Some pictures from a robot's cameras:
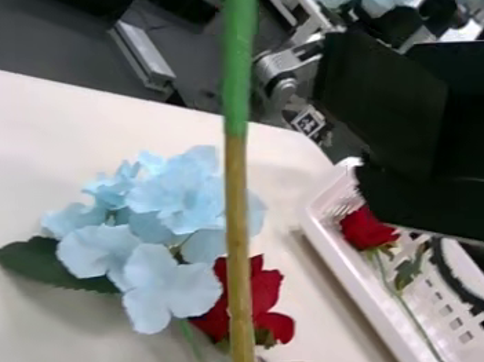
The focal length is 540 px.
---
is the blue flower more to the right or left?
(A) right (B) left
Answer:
(B)
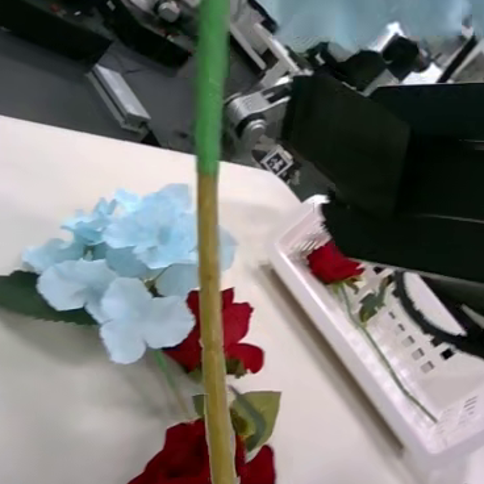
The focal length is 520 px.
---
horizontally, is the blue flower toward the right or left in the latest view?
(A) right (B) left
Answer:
(B)
